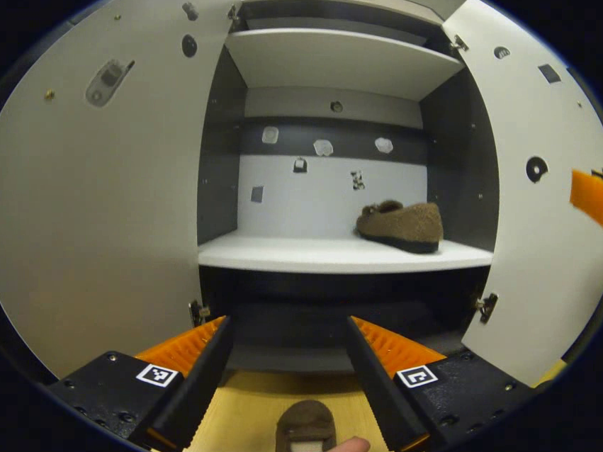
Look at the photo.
Question: Camera-wise, the back panel seen at (x=325, y=190) or the brown fuzzy shoe seen at (x=401, y=225), which is closer?
Answer: The brown fuzzy shoe.

Question: which is nearer, pixel (x=414, y=198) or pixel (x=310, y=345)
Answer: Pixel (x=310, y=345).

Question: For this image, determine the depth of pixel (x=382, y=371). No need to be exact.
Answer: 0.08 metres.

Question: How much more depth does pixel (x=200, y=98) have than pixel (x=158, y=239)? No need to be exact.
Answer: 0.04 metres.

